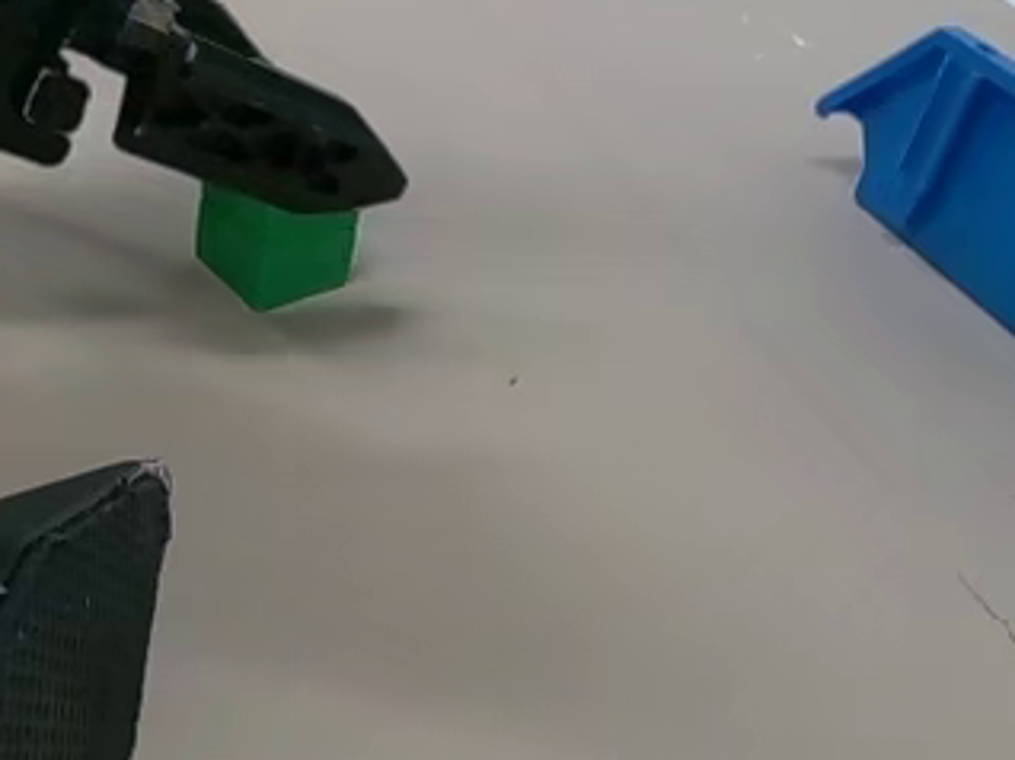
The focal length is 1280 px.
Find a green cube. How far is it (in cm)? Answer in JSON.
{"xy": [276, 253], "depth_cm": 33.4}
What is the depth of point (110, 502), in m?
0.089
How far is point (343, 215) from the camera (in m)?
0.344
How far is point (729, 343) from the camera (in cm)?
39.0
